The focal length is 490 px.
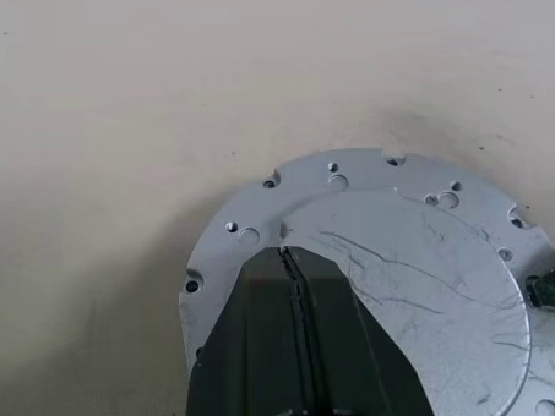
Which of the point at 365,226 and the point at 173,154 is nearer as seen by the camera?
the point at 365,226

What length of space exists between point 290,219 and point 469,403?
5.3 cm

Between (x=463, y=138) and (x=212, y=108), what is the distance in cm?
11.6

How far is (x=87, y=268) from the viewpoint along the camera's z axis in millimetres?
130

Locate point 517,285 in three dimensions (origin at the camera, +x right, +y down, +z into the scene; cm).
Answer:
(5.5, 1.8, 11.3)

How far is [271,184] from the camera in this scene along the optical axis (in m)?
0.12

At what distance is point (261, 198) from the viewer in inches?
4.68

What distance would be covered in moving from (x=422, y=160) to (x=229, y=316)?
0.269 feet

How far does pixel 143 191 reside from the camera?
152 millimetres

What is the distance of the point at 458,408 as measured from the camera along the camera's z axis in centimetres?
9.5

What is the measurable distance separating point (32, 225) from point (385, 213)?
3.83 inches

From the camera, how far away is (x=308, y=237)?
0.11m

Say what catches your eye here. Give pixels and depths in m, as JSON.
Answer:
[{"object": "smooth silver-grey metal lid", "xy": [401, 296], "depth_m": 0.107}]

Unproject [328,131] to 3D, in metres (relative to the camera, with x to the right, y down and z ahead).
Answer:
(0.021, -0.031, 0.200)

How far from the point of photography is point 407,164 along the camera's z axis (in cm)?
13.1

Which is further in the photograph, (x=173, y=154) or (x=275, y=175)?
(x=173, y=154)

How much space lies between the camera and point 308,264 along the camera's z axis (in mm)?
82
